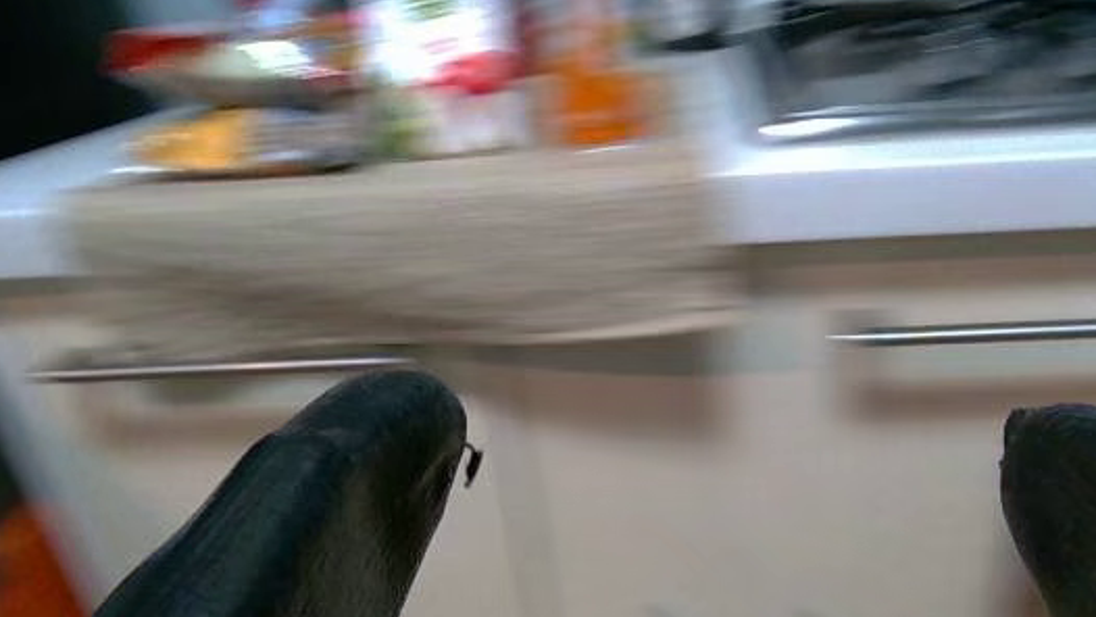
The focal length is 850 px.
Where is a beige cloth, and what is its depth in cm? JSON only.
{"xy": [526, 247], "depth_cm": 41.7}
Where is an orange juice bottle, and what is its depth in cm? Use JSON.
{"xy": [596, 92], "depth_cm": 44.4}
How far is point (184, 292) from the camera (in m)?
0.445
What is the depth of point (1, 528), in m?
0.504
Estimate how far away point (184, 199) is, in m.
0.434
